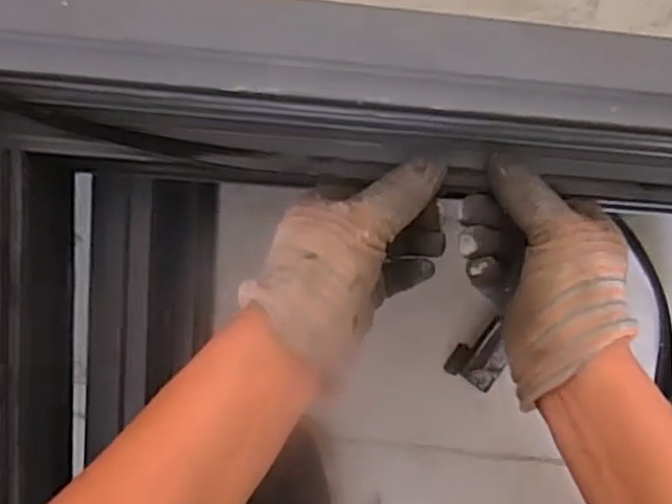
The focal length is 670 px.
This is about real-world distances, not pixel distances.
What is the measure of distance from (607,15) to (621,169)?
0.239 meters

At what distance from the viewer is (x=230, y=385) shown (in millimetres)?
301

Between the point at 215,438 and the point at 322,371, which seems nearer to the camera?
the point at 215,438

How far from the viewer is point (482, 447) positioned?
0.501 meters

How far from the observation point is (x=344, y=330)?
32.9cm

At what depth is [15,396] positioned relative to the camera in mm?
373

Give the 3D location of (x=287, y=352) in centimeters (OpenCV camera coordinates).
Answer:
(-2.1, 4.7, 31.3)

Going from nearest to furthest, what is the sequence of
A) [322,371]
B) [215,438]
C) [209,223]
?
[215,438] → [322,371] → [209,223]

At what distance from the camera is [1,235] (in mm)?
374

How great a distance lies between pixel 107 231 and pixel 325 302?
201 millimetres

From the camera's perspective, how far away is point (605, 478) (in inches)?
11.39

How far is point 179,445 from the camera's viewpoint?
28.5 centimetres

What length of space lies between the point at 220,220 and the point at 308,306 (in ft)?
0.779

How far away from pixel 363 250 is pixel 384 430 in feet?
0.748

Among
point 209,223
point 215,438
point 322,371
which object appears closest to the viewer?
point 215,438

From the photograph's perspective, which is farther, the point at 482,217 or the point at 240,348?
the point at 482,217

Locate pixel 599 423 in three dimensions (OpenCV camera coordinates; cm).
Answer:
(12.4, 8.1, 29.5)

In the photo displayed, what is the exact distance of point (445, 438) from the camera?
0.507m

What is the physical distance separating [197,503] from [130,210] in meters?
0.233

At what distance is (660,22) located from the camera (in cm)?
52.9

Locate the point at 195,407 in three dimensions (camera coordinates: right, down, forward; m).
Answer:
(-0.058, 0.067, 0.294)

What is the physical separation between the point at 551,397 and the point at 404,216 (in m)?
0.117
